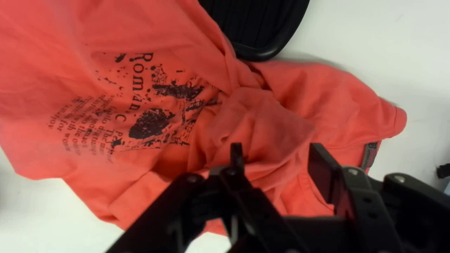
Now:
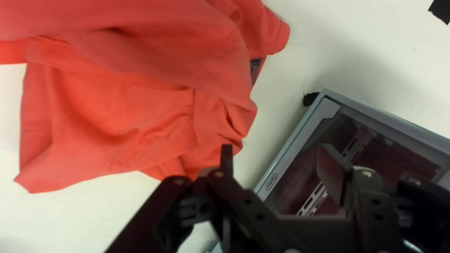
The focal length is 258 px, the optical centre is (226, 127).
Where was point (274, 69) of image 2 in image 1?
[397, 146]
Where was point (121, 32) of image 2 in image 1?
hidden
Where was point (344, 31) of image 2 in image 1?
out of view
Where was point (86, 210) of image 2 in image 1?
out of view
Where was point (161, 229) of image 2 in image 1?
on the gripper
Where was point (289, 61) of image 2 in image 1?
[412, 137]
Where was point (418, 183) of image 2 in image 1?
on the gripper
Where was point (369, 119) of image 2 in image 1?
out of view
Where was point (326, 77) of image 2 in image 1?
out of view
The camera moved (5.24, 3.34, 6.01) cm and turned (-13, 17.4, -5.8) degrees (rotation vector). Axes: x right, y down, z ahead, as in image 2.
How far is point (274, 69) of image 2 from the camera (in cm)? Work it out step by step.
In image 1: (397, 146)
Lens distortion: small
Without the rotation = (397, 146) rotated by (13, -17.4, 5.8) degrees = (301, 100)
Shift in y = 100 - 69 = 31 px
Pixels from centre = 100 - 127 = -27 px
Depth = (focal length * move down - pixels from centre * move ahead) / shift = (258 * 3.34 - (-27) * 6.01) / 31 = (861.72 - (-162.27)) / 31 = 1023.99 / 31 = 33.0 cm
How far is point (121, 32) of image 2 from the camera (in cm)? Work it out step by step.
In image 1: hidden, so can't triangulate
Estimated depth ~ 24.7 cm
